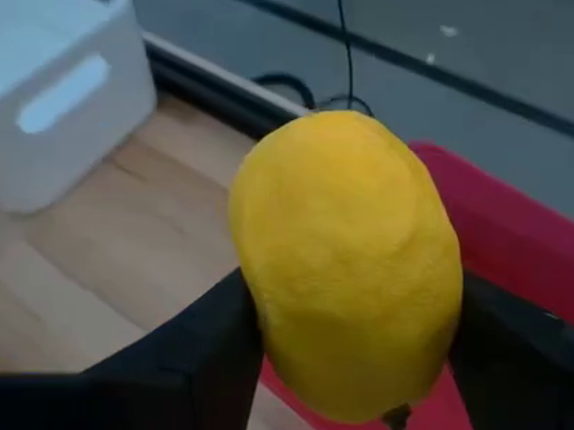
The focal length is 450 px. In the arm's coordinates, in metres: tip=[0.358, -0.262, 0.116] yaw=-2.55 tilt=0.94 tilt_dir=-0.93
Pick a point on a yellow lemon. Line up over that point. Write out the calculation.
Yellow lemon: pixel (346, 266)
Spot straight below the gripper: (355, 282)
Error right in the image ≈ -0.004 m
Error up in the image ≈ -0.011 m, ignoring height (the point only appears above the landing spot because of the viewpoint)
Image right, in the arm's axes = (cos(yaw), sin(yaw)) = (cos(-2.55), sin(-2.55)) = (-0.830, -0.558)
Image up, in the arm's axes = (-sin(yaw), cos(yaw)) = (0.558, -0.830)
Move = error right × image right + error up × image up = -0.004 × (-0.830, -0.558) + (-0.011) × (0.558, -0.830) = (-0.003, 0.011) m
Target = tip + move = (0.358, -0.262) + (-0.003, 0.011) = (0.355, -0.251) m
Distance to move = √((-0.003)² + 0.011²) = 0.011 m
Lined up to begin with (within 0.02 m)? 0.011 < 0.02, so yes
